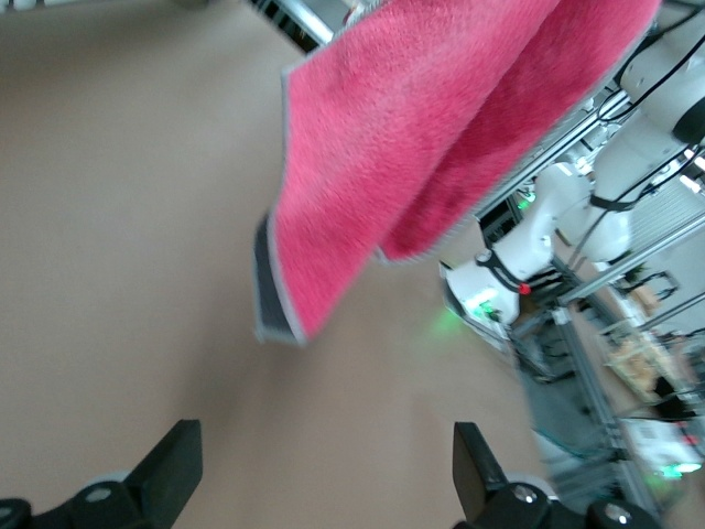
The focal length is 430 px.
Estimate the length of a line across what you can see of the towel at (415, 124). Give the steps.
Physical size ≈ 14.6 cm
Edges: (333, 42), (484, 194)
Apparent size = √((484 − 333)² + (194 − 42)²) = 214 px
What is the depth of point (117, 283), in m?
0.475
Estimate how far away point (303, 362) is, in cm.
59.9
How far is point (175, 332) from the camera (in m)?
0.488
